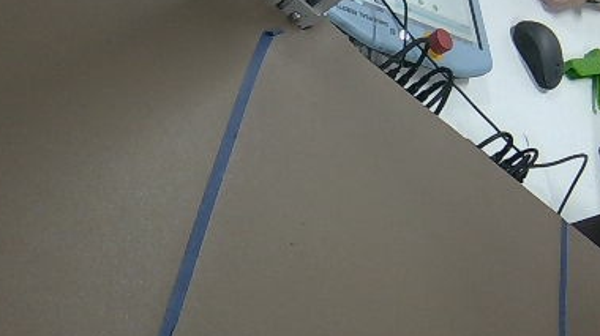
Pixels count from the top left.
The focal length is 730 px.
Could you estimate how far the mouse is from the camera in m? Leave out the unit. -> 1.052
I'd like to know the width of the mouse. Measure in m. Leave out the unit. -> 0.063
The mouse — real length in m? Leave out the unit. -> 0.104
